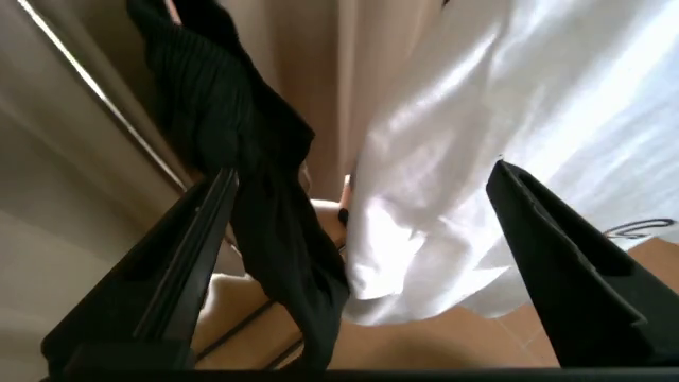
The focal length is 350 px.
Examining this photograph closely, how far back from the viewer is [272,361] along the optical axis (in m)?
1.137

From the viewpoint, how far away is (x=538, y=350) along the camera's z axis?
42.85 inches
